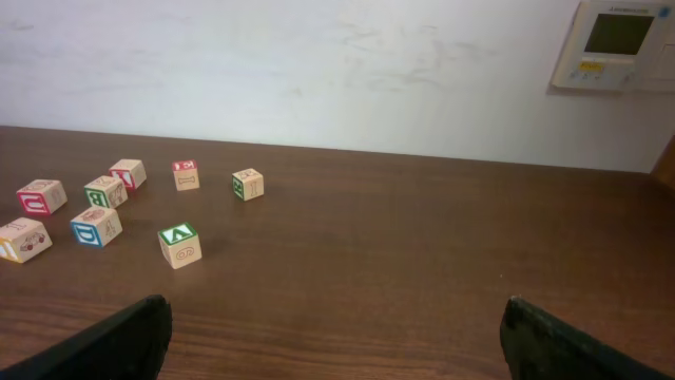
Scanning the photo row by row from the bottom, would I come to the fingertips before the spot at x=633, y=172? Yes.
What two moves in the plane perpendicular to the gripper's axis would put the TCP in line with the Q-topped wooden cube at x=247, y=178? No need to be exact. It's 5 inches left and 4 inches down in the gripper's frame.
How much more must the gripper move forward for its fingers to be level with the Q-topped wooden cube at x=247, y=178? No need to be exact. 13 inches along the approach axis.
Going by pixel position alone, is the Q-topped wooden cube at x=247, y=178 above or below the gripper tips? The Q-topped wooden cube at x=247, y=178 appears above the gripper tips in the camera image.
